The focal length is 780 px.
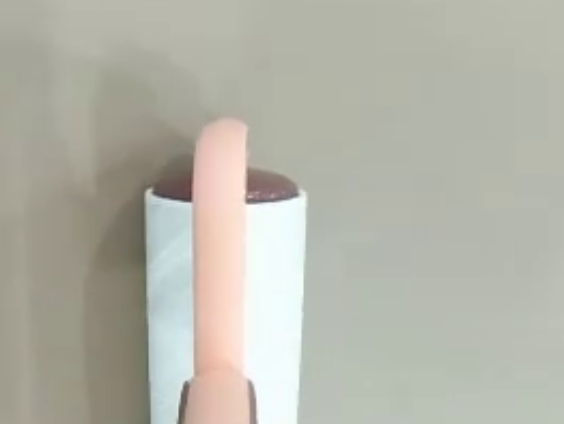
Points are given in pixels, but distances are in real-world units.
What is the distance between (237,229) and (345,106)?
11.8cm

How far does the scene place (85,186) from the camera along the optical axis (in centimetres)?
21.8

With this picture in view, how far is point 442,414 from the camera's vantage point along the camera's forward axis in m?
0.349

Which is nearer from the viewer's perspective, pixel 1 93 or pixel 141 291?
pixel 1 93

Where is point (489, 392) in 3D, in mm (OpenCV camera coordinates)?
(104, 87, 372)

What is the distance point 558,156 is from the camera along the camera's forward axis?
0.374 metres

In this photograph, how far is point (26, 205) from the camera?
208 millimetres

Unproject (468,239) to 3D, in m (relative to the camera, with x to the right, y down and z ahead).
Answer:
(0.082, 0.011, 0.337)

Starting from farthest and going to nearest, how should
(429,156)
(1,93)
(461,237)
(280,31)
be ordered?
(461,237) > (429,156) > (280,31) > (1,93)

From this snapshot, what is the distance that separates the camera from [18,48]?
199mm

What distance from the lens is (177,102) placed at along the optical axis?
0.233m

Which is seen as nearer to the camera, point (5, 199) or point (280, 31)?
point (5, 199)

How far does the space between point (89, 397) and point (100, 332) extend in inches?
0.82

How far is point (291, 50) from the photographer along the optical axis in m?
0.258

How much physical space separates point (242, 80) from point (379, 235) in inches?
3.48

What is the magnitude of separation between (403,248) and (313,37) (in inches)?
3.75

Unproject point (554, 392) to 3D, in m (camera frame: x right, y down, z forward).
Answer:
(0.155, 0.098, 0.417)

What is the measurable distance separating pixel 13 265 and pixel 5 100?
46 mm

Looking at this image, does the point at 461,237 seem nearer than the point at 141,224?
No

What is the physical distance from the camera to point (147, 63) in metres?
0.224

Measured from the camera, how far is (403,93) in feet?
0.969

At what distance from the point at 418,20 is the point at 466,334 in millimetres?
143

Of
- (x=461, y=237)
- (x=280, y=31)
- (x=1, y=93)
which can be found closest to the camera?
(x=1, y=93)
